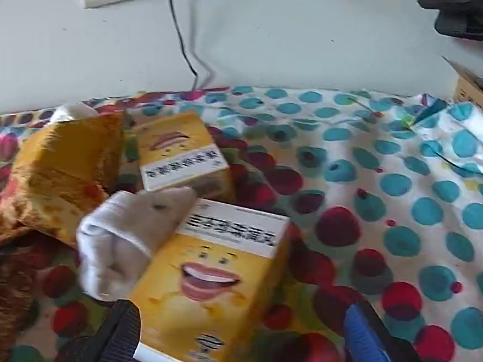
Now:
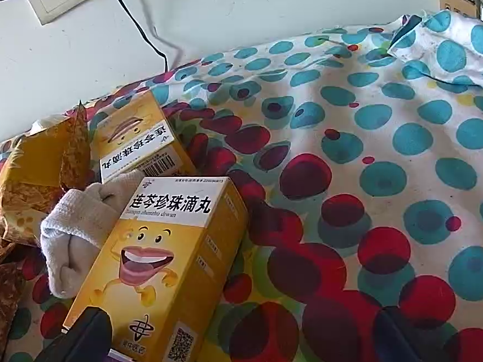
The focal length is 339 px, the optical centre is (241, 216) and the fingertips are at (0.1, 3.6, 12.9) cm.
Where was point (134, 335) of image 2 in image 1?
[201, 348]
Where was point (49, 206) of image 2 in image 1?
[79, 199]
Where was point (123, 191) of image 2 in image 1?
[177, 206]
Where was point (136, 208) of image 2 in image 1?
[194, 226]
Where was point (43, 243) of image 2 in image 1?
[82, 239]
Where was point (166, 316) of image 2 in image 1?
[235, 333]
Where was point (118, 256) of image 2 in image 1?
[178, 269]
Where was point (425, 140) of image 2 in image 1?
[437, 214]
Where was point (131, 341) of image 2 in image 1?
[198, 353]
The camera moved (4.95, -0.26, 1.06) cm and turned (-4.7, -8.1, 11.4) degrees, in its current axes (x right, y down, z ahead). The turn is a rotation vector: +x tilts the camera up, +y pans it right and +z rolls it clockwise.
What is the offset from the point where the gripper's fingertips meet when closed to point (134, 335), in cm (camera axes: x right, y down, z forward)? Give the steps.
Match in image 1: (201, 348)
Lens distortion: significant, but it mostly cancels in the depth
Corrected for the turn = (201, 348) rotated by (4.7, 8.1, -11.4) degrees = (273, 317)
Parallax in x = 273 − 134 = 139 px
Pixels from centre = 273 − 241 = 32 px
Depth = (focal length × move right − pixels from centre × move ahead) ÷ parallax = (339 × 4.95 − 32 × 1.06) ÷ 139 = (1678.05 − 33.92) ÷ 139 = 1644.13 ÷ 139 = 11.8 cm
Right of the camera ≈ -4.1 cm
Down from the camera ≈ 4.5 cm
Offset = (right, down, depth) − fingertips = (-4.1, 4.5, 11.8) − (0.1, 3.6, 12.9) = (-4.2, 0.9, -1.1) cm
Would closing now pinch that exact spot? maybe
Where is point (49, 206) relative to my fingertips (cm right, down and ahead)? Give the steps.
Match in image 1: (79, 199)
Lens distortion: too large to triangulate
Depth by eye ≈ 19.0 cm
Right of the camera ≈ -12.2 cm
Down from the camera ≈ -0.7 cm
Offset = (right, down, depth) − fingertips = (-12.2, -0.7, 19.0) − (0.1, 3.6, 12.9) = (-12.3, -4.3, 6.1) cm
Would closing now pinch that exact spot? no
